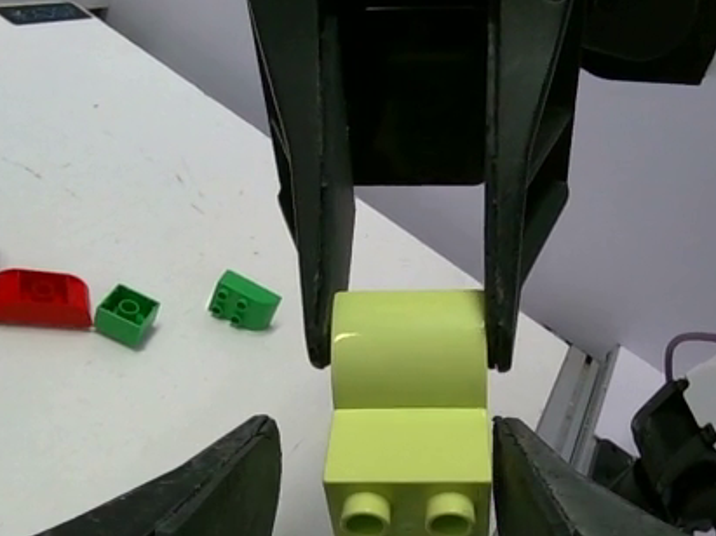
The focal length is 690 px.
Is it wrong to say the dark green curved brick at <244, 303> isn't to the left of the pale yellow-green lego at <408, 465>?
Yes
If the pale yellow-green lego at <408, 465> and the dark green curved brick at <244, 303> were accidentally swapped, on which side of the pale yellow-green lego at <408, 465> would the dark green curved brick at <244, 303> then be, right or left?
Right
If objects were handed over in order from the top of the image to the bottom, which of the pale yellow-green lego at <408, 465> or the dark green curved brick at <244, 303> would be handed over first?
The dark green curved brick
